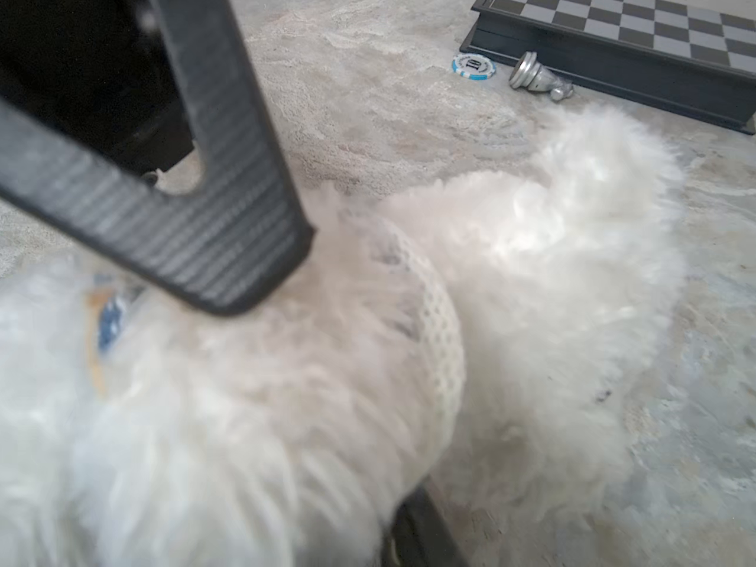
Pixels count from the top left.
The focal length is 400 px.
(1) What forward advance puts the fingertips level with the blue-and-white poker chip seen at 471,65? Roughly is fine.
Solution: That'd be 34 cm.
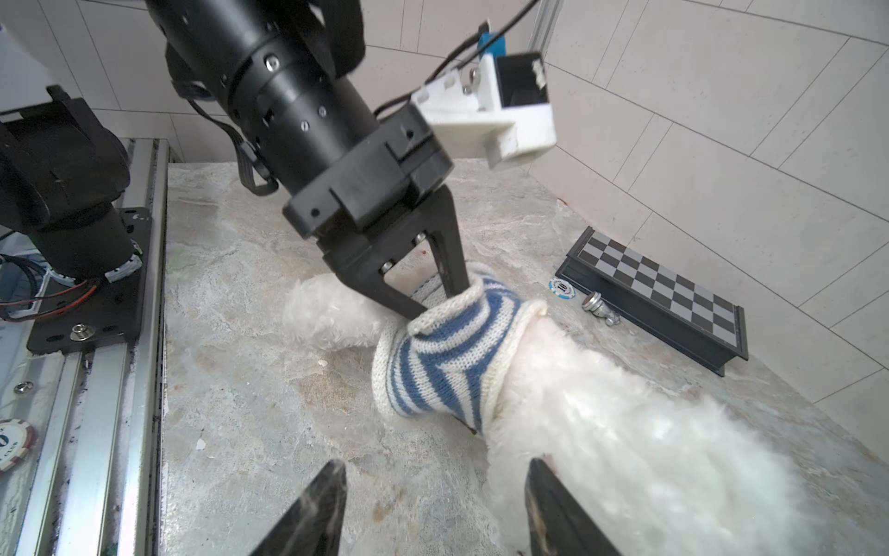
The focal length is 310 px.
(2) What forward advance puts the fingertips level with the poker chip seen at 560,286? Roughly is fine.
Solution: That'd be 37 cm.
